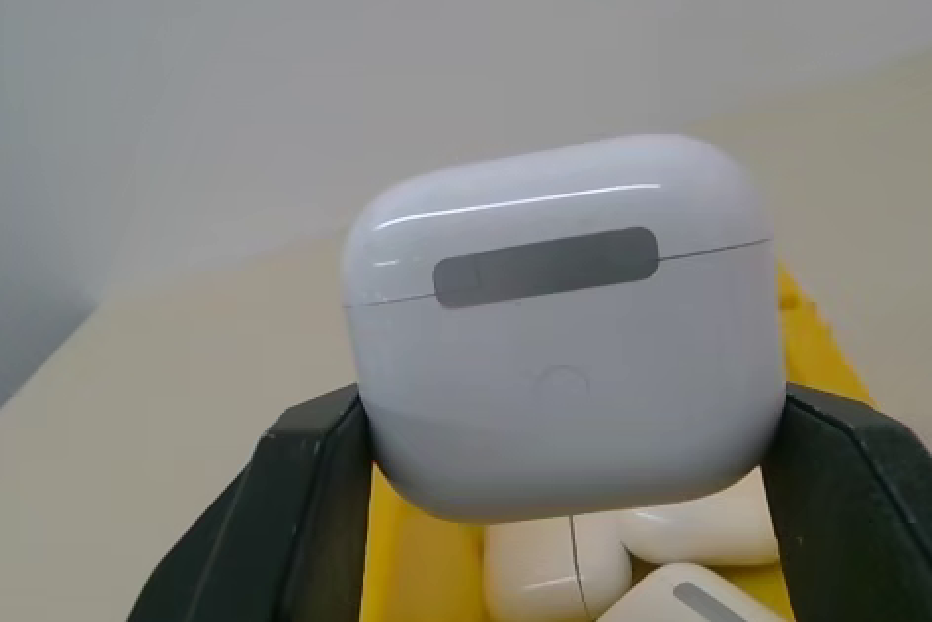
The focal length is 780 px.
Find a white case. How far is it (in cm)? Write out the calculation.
Pixel: (561, 311)
Edge pixels: (356, 361), (775, 302)
Size in the image = sqrt((775 - 356)**2 + (361 - 302)**2) = 423 px
Physical size ~ 4.7 cm
Distance = focal length * physical size / size in the image = 780 * 4.7 / 423 = 8.7 cm
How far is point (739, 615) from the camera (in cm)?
17.6
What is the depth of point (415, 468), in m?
0.090
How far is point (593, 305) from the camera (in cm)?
8.4
